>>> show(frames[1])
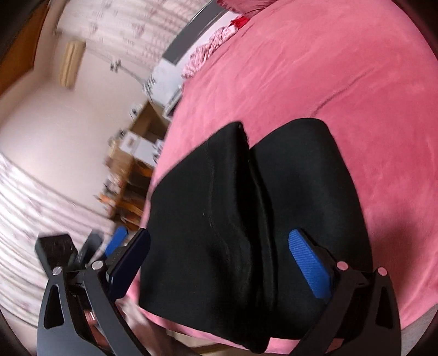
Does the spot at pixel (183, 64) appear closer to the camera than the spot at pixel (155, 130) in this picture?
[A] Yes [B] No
A
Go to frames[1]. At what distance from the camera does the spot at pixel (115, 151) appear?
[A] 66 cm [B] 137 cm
B
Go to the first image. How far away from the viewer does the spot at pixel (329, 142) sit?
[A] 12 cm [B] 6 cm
A
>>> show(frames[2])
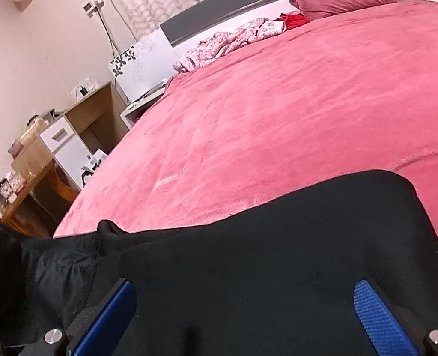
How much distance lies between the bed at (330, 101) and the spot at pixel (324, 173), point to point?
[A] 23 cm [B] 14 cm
B
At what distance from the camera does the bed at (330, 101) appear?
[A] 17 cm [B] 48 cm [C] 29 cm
C
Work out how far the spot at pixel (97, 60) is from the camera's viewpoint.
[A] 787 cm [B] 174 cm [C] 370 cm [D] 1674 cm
B
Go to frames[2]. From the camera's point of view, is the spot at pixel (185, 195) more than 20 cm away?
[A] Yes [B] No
A
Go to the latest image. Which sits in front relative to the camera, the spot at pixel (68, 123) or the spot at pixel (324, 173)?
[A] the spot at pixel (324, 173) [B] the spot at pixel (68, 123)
A
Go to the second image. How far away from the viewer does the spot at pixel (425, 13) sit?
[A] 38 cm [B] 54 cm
B
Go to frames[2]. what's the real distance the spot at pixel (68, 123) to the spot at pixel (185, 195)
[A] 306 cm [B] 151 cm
B
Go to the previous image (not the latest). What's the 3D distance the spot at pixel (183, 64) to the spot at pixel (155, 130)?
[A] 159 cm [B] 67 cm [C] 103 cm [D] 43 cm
C
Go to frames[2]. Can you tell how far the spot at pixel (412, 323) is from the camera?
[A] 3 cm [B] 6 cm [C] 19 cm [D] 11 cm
B
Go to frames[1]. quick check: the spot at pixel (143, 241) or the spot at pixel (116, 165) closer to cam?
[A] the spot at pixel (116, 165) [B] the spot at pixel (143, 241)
B
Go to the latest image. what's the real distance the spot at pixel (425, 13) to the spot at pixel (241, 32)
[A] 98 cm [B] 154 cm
A
